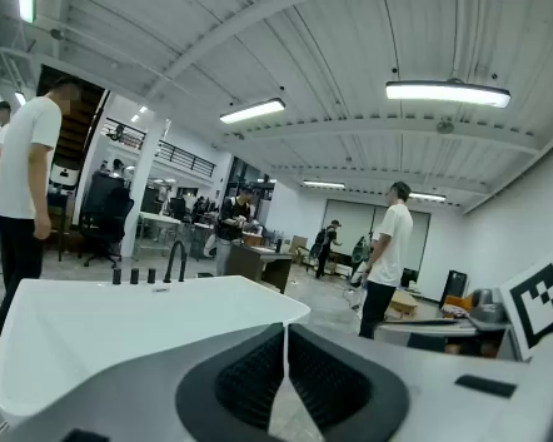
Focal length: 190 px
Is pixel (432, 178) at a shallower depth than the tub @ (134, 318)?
nope
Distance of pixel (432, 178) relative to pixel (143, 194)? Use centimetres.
577.3
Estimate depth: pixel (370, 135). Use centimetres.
284.1
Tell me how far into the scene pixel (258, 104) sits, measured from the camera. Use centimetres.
234.2
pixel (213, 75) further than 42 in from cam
yep
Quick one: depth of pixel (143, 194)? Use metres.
2.970
